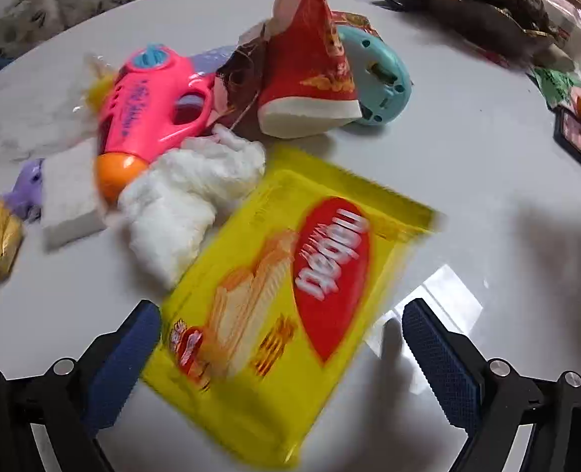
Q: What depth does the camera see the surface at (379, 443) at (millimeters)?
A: 96 mm
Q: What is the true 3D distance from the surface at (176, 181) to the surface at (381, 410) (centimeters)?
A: 12.4 cm
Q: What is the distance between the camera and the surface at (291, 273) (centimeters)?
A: 11.3 cm
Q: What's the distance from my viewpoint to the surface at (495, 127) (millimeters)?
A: 197 mm
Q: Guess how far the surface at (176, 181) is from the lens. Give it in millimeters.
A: 119 mm
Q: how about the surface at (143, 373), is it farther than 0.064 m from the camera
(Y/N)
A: Y
